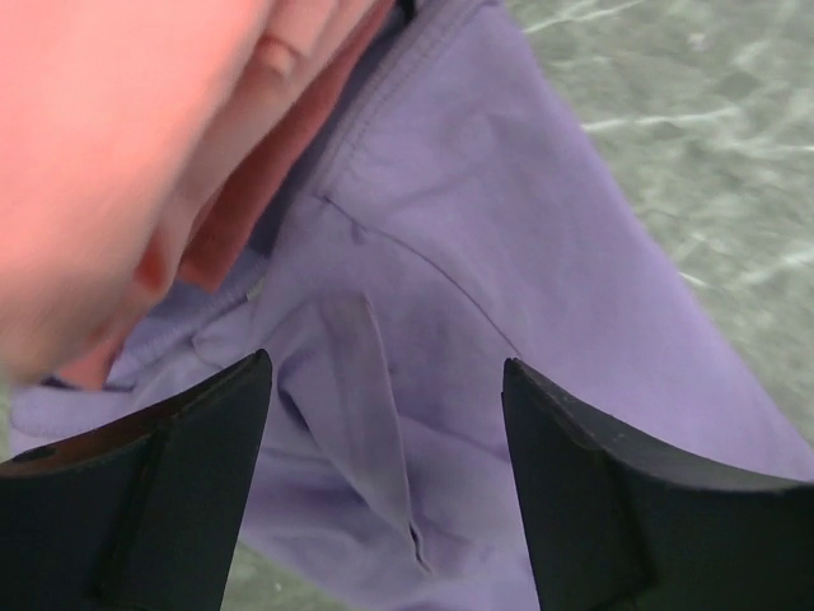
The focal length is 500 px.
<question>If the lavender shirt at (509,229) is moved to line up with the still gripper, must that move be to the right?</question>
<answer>no</answer>
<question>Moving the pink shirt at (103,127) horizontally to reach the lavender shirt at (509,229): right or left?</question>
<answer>right</answer>
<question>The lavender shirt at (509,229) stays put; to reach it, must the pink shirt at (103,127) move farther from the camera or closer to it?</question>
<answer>farther</answer>
